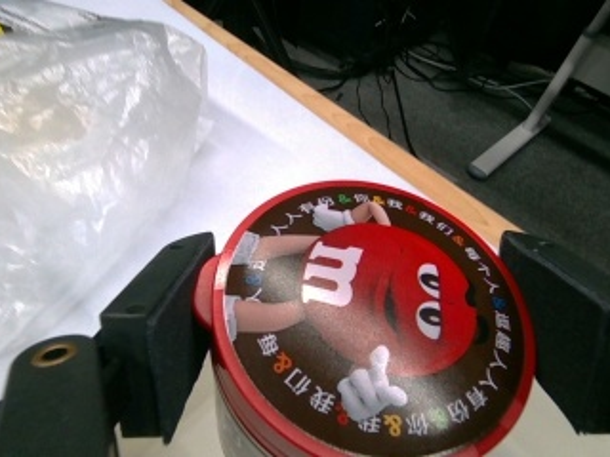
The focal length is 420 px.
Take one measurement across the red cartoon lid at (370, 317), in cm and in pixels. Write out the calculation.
Real size ≈ 5.5 cm
Edges: (212, 317), (527, 317)
Size in the image = 527 - 212 = 315 px
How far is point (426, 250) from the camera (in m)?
0.078
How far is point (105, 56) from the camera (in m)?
0.247
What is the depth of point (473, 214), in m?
0.354
